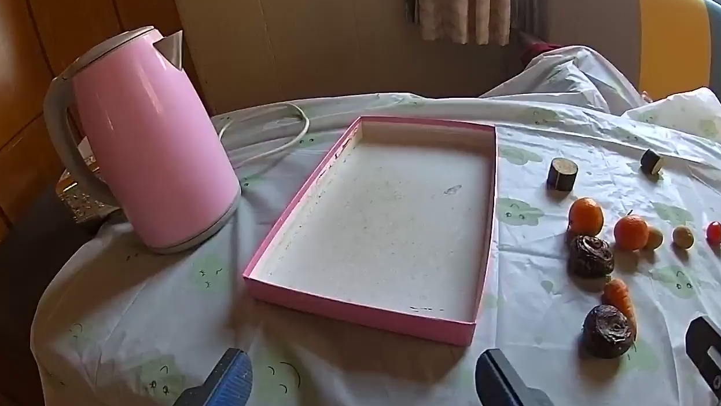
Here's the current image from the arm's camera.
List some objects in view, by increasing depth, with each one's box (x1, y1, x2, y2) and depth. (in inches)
dark dried mushroom: [582, 305, 635, 359], 8.3 in
orange carrot: [602, 279, 638, 335], 9.6 in
dark dried mushroom: [568, 235, 614, 279], 10.5 in
pink electric kettle: [43, 27, 241, 253], 11.9 in
pink shallow box: [243, 116, 496, 346], 13.4 in

